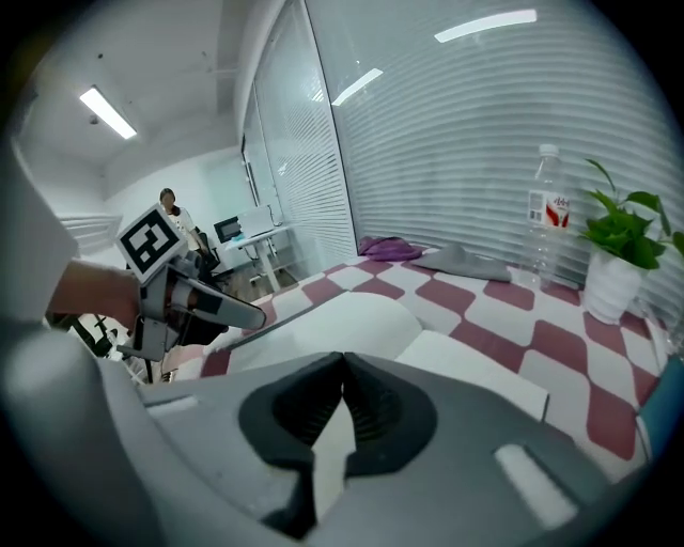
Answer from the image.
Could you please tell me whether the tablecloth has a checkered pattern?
Yes, it does
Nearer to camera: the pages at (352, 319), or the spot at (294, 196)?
The pages at (352, 319).
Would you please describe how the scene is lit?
The room is brightly lit by white ceiling lights, which also reflect in the glass.
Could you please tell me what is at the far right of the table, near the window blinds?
A green plant in a white pot
